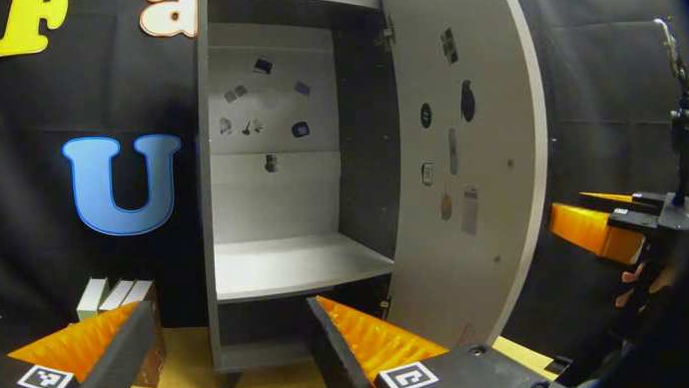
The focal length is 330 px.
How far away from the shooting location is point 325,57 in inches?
31.84

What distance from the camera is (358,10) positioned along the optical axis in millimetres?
595

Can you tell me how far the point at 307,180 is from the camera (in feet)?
2.715

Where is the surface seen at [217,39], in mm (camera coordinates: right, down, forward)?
(-291, -436, 658)

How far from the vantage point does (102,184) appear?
64.7 centimetres

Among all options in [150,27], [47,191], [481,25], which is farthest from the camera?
[150,27]

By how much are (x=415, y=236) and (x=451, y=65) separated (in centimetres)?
32.5

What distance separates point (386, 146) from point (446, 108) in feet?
0.653

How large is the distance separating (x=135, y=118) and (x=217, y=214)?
0.367 meters

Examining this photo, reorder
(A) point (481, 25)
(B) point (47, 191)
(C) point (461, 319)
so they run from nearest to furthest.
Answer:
(A) point (481, 25)
(C) point (461, 319)
(B) point (47, 191)

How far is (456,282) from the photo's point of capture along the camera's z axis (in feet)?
1.562

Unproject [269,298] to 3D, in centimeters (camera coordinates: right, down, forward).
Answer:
(-11.3, 20.1, 50.5)

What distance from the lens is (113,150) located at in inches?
25.61

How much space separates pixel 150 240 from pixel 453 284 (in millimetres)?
749

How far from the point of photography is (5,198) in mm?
464

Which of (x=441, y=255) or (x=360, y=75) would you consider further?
(x=360, y=75)

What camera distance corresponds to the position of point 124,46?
0.616m

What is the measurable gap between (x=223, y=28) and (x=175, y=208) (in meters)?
0.565

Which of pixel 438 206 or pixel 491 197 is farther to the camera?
pixel 438 206

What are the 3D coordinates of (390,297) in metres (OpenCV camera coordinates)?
(0.109, 0.235, 0.625)

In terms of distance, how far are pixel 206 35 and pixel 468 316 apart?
0.630m

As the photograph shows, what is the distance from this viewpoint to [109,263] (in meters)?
0.690

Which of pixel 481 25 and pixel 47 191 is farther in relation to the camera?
pixel 47 191
